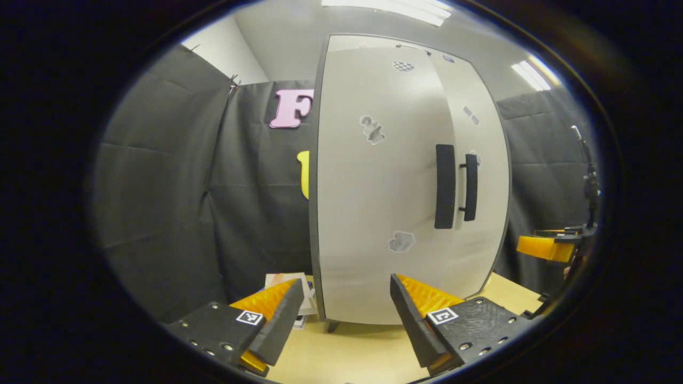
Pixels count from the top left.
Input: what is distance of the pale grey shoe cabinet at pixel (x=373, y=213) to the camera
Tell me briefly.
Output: Maybe 30.8 cm.
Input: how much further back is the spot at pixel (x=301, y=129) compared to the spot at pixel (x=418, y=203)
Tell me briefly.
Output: 67.1 cm, approximately.
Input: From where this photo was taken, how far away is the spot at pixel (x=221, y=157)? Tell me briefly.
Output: Somewhere near 85.0 cm.
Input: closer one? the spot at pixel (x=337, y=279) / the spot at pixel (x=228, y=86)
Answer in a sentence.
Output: The spot at pixel (x=337, y=279) is the nearer one.
